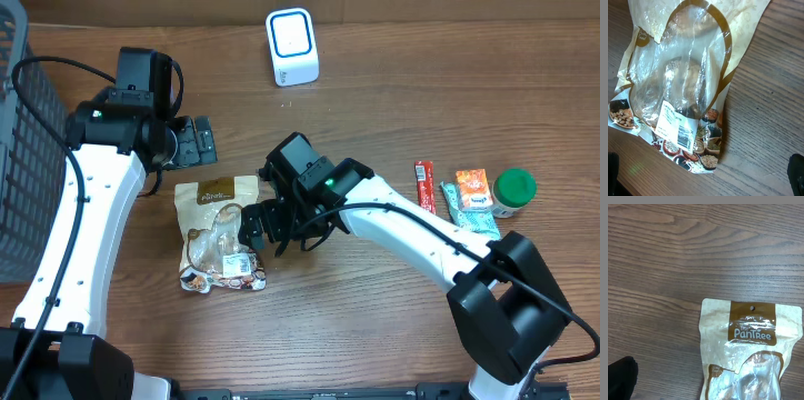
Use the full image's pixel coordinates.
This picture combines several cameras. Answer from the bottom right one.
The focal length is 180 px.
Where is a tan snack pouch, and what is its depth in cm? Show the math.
Position in the image: (751, 352)
Endpoints: (700, 350), (792, 350)
Span in pixels = 792 − 700 = 92 px
Physical span ≈ 14.1 cm
Distance from the camera = focal length × physical span ÷ span in pixels = 180 × 14.1 ÷ 92 = 27.6 cm
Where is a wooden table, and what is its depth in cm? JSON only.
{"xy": [717, 253], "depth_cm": 27.2}
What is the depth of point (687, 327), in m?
0.278
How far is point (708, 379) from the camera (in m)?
0.272
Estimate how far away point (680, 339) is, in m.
0.279
